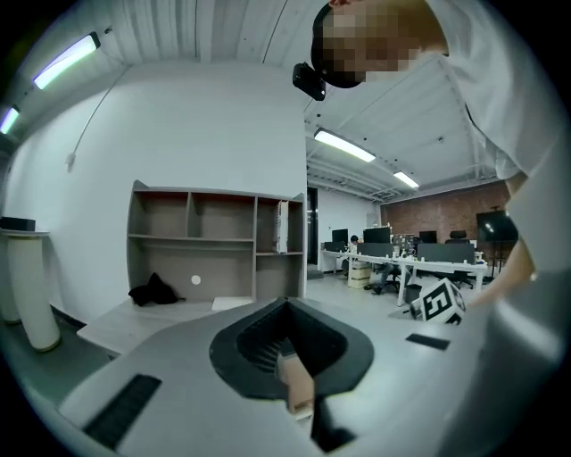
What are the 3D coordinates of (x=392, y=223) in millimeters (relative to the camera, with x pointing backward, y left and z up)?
(-4611, -4400, 240)

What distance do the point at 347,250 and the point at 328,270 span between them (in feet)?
4.496

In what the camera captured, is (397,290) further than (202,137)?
Yes

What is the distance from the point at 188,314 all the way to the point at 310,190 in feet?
13.962

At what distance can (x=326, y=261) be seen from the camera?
4.233m

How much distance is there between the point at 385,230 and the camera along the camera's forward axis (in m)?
2.166

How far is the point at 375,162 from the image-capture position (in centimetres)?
250.5

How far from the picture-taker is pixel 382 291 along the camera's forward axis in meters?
2.444

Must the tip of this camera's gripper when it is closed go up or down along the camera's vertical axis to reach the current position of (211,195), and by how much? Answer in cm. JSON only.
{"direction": "up", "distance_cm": 22.1}

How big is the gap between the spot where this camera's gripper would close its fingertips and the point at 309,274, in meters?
3.937

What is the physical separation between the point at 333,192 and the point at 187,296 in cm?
467.5

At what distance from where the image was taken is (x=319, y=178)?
151.53 inches

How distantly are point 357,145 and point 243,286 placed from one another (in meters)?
2.335

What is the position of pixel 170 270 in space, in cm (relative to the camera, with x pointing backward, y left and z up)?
(-56.8, 59.2, -21.8)

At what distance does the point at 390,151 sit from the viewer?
2.224 m

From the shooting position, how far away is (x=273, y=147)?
819mm

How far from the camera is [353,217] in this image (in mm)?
4609

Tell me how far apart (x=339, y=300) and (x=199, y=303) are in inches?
98.66

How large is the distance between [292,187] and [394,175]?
10.888 ft

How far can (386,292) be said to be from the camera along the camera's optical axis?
92.86 inches

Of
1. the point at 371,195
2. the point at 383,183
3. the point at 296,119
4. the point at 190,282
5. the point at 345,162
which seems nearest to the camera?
the point at 190,282

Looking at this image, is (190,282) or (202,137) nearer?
(190,282)

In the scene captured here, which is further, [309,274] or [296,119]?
[309,274]

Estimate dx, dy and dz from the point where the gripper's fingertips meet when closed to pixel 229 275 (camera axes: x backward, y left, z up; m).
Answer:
(-0.568, 0.299, -0.195)

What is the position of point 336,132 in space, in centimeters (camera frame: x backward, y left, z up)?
(-200.3, -94.3, 172.9)

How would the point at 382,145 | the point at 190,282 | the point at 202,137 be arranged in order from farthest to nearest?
the point at 382,145
the point at 202,137
the point at 190,282

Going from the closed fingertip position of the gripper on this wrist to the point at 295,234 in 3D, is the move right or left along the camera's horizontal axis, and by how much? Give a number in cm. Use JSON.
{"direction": "right", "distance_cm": 6.0}
